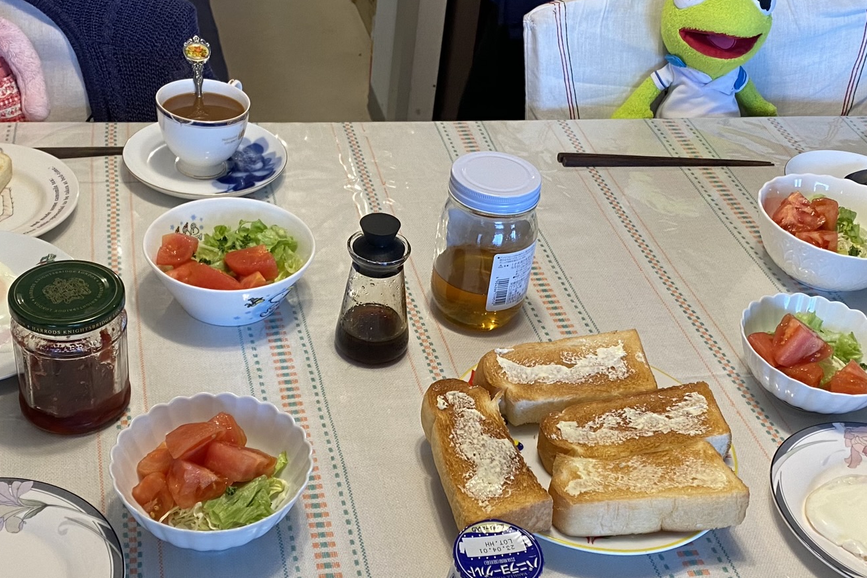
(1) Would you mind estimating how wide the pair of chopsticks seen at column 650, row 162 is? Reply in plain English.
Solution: Somewhere near 0.012 metres.
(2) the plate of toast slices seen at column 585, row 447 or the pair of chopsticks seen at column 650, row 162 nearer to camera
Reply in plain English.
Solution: Pretty sure it's the plate of toast slices.
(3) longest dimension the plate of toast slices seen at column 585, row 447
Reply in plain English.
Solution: Estimated 0.216 metres.
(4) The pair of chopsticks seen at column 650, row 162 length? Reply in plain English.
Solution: 0.195 metres.
